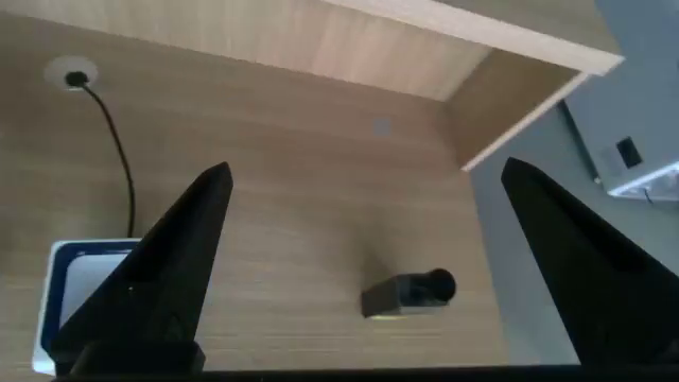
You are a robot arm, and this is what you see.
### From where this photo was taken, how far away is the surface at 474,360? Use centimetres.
~44.4 centimetres

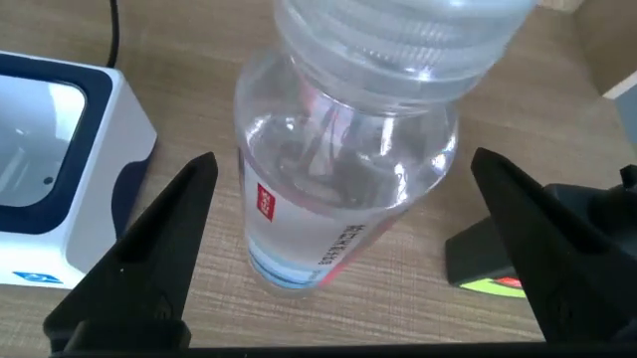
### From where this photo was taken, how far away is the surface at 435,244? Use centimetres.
~23.4 centimetres

